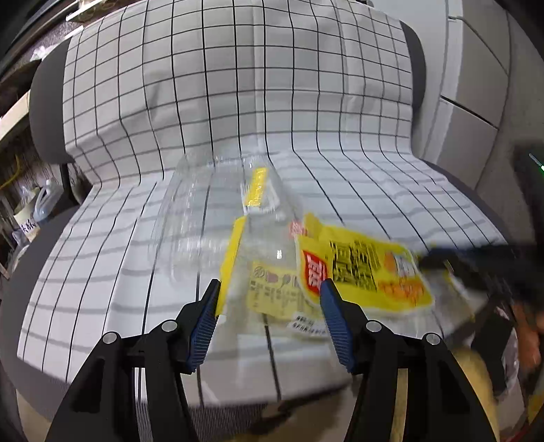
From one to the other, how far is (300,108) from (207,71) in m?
0.167

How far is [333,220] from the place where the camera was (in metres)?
0.211

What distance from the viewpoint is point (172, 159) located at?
1.055ft

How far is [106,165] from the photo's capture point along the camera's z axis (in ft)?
0.953

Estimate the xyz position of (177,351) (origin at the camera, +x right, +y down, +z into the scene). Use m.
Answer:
(-0.034, 0.046, 0.061)

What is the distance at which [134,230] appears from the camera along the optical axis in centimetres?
21.4

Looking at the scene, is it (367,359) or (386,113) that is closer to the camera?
(367,359)

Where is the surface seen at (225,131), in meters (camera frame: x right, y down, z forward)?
(-0.074, -0.145, 0.322)

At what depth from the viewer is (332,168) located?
0.315 m

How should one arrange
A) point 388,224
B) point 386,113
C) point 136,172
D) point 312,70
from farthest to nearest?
point 386,113 → point 136,172 → point 312,70 → point 388,224

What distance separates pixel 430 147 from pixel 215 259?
629 mm

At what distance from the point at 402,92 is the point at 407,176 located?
0.648ft

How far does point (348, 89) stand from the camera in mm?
320

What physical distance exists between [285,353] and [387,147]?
17.26 inches

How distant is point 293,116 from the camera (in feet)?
1.115

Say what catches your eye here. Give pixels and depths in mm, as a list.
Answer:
- grid cloth (339, 98): 329 mm

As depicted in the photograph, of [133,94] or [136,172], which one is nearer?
[133,94]

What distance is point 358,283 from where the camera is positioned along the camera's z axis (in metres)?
0.137
